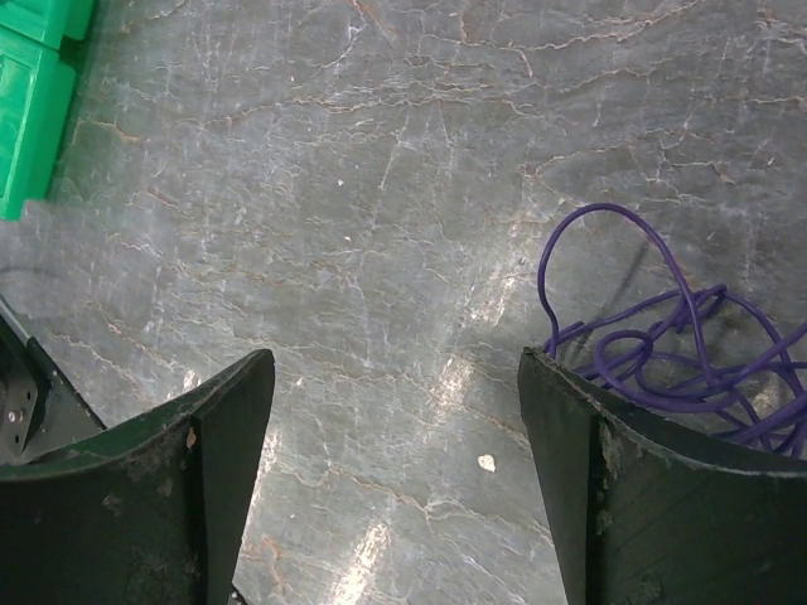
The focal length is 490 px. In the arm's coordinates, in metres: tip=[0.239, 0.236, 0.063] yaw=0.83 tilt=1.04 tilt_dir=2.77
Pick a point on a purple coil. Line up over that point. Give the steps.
Purple coil: pixel (713, 391)
Going straight down, the gripper lands at: (464, 355)
Gap right in the picture ≈ 0.083 m
Gap up in the picture ≈ -0.009 m
Picture right, in the arm's axes = (cos(yaw), sin(yaw)) = (cos(0.83), sin(0.83)) = (0.675, 0.738)
Picture up, in the arm's axes = (-sin(yaw), cos(yaw)) = (-0.738, 0.675)
Move = gap right × picture right + gap up × picture up = 0.083 × (0.675, 0.738) + (-0.009) × (-0.738, 0.675) = (0.063, 0.055) m
New position = tip + move = (0.239, 0.236) + (0.063, 0.055) = (0.302, 0.291) m
Distance to move = √(0.063² + 0.055²) = 0.084 m
Already lined up (within 0.02 m)? 0.084 ≥ 0.02, so no
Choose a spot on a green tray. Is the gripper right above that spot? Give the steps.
Green tray: pixel (38, 82)
Going straight down, the gripper lands at: (464, 355)
Gap right in the picture ≈ -0.276 m
Gap up in the picture ≈ 0.170 m
Picture right, in the arm's axes = (cos(yaw), sin(yaw)) = (cos(0.83), sin(0.83)) = (0.675, 0.738)
Picture up, in the arm's axes = (-sin(yaw), cos(yaw)) = (-0.738, 0.675)
Move = gap right × picture right + gap up × picture up = -0.276 × (0.675, 0.738) + 0.170 × (-0.738, 0.675) = (-0.312, -0.089) m
New position = tip + move = (0.239, 0.236) + (-0.312, -0.089) = (-0.073, 0.147) m
Distance to move = √((-0.312)² + (-0.089)²) = 0.324 m
Lined up (within 0.02 m)? 0.324 ≥ 0.02, so no
